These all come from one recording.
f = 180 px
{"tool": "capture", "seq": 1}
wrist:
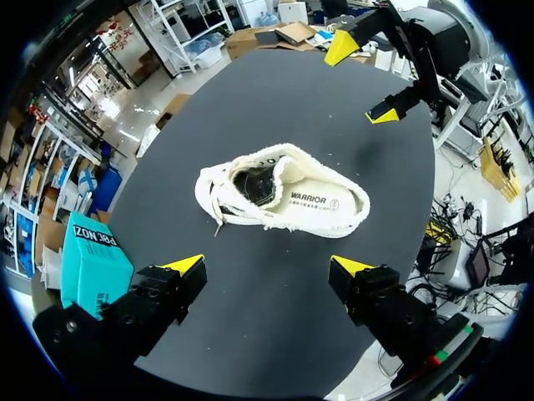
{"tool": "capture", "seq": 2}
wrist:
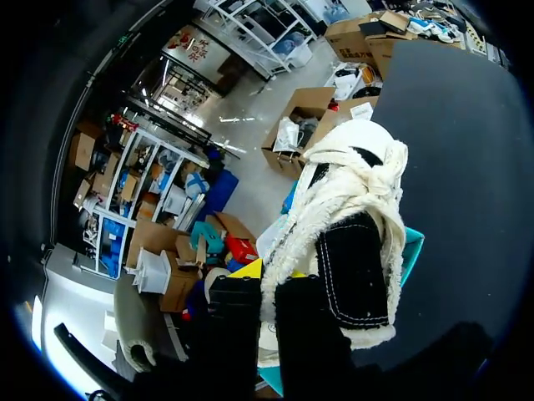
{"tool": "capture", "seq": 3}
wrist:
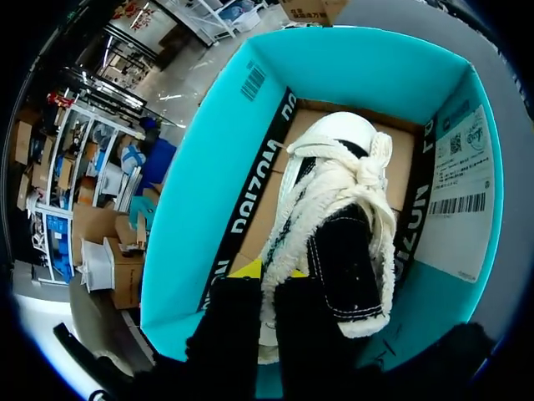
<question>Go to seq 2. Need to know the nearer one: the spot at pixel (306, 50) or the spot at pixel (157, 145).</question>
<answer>the spot at pixel (157, 145)</answer>
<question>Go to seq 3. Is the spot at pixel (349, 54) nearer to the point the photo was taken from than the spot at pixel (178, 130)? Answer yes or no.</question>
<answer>yes</answer>
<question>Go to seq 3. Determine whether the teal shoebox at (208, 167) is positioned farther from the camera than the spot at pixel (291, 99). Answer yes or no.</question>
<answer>no</answer>
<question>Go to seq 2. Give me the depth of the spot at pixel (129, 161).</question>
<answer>65.3 inches</answer>
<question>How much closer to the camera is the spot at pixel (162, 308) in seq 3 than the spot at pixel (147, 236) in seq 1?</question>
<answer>7.0 inches</answer>
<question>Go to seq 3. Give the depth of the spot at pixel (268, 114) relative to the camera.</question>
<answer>7.2 inches</answer>
